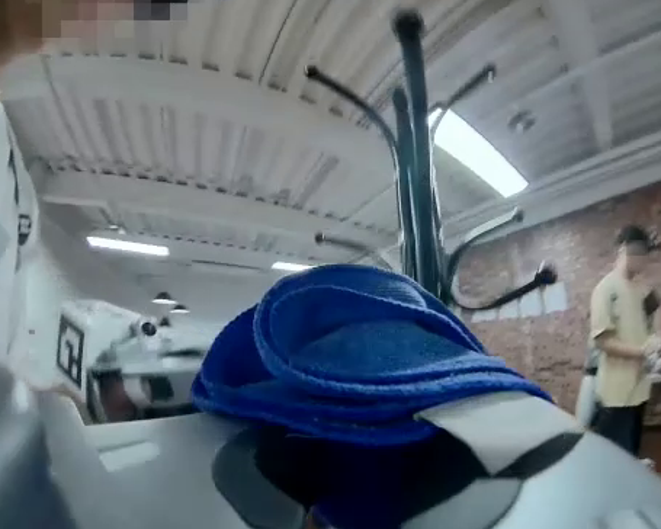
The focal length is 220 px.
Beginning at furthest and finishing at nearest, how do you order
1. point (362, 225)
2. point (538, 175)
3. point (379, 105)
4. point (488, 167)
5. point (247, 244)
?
point (247, 244) > point (362, 225) > point (538, 175) > point (379, 105) > point (488, 167)

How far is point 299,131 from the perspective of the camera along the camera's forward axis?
1.440m

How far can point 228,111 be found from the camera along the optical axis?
125.4 centimetres

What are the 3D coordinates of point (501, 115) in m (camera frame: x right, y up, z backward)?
(1.301, 1.253, -1.243)

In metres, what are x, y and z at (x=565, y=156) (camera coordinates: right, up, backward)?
(2.343, 1.216, -1.346)

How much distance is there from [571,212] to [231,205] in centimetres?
376.0

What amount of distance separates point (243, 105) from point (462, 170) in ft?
6.789

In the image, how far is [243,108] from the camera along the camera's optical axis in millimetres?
1278

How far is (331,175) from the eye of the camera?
2299 mm

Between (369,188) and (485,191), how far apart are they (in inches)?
56.82

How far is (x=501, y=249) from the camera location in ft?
6.762

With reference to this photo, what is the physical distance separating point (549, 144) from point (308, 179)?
252.4 cm

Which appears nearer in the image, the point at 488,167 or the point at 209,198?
the point at 488,167

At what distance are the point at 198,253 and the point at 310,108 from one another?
388.7 centimetres

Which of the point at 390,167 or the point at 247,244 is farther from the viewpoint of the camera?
the point at 247,244

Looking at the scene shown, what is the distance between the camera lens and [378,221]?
10.525 feet

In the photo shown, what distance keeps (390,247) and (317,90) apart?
7.659 feet

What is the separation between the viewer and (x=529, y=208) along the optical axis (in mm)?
1762

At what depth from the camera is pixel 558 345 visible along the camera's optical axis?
4.288 feet

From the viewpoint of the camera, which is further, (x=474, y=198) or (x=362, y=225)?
(x=362, y=225)

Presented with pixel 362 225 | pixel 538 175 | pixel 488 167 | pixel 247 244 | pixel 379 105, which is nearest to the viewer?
pixel 488 167

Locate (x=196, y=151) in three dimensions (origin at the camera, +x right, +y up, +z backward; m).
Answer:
(-1.314, 1.074, -1.917)

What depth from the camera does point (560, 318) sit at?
134.9 centimetres
